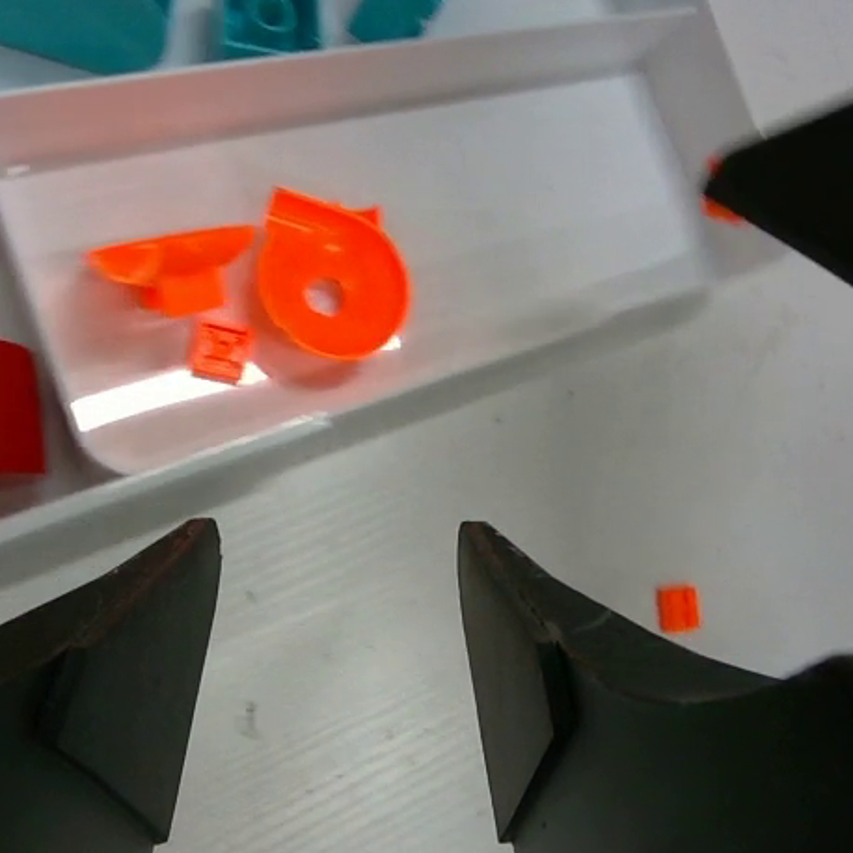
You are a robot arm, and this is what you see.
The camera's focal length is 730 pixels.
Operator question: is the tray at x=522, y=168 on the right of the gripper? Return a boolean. True
